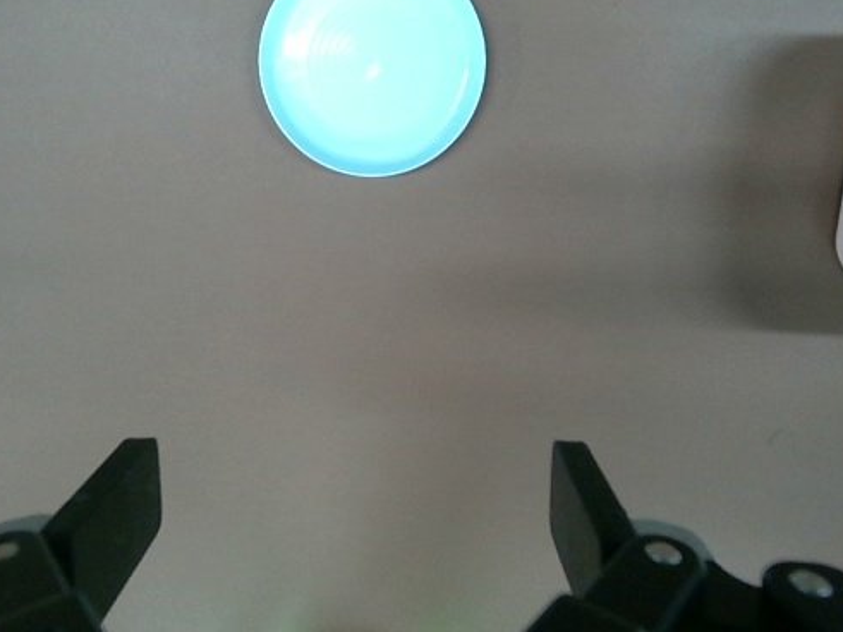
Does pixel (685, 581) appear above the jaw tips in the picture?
No.
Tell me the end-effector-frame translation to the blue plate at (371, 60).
Left: 0.011 metres; up: 0.166 metres; forward: 0.408 metres.
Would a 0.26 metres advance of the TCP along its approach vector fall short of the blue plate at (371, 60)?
Yes.
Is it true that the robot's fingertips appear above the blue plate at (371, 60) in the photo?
No.
